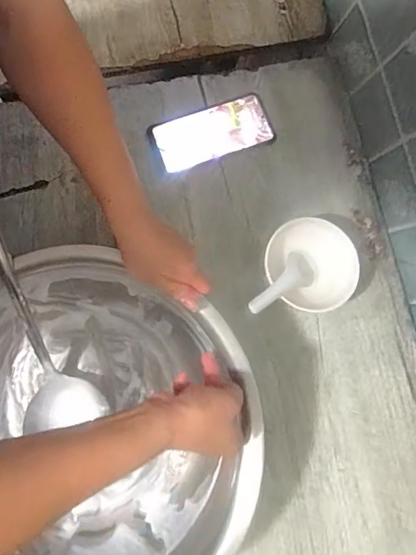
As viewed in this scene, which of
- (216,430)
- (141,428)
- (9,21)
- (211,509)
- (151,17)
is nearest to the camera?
(9,21)

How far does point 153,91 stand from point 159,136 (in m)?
0.072

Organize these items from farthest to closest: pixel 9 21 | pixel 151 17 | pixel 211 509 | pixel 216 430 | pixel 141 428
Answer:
pixel 151 17 > pixel 211 509 > pixel 216 430 > pixel 141 428 > pixel 9 21

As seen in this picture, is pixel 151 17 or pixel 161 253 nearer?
pixel 161 253

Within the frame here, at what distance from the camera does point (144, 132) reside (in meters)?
0.575

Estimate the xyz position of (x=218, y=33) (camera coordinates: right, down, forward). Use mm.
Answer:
(15, -357, 596)

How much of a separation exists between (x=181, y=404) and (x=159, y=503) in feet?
0.678

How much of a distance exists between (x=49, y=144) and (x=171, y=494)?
0.456 metres

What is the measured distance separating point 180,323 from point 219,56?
38.1 centimetres

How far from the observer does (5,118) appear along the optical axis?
53.7 cm

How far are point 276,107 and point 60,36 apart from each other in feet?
1.185

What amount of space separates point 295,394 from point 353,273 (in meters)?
0.164

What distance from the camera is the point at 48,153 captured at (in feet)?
1.813

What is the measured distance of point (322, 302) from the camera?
57.1 centimetres

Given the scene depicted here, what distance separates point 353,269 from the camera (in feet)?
1.836

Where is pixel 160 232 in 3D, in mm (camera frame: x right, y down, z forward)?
(-50, -48, 434)

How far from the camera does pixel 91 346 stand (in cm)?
54.8

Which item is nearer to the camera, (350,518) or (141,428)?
(141,428)

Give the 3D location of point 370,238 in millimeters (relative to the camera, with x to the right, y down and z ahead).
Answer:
(209, -59, 618)

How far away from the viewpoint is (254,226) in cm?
60.3

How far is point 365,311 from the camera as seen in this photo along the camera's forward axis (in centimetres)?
60.8

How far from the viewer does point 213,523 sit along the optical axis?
467mm

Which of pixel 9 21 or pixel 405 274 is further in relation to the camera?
pixel 405 274
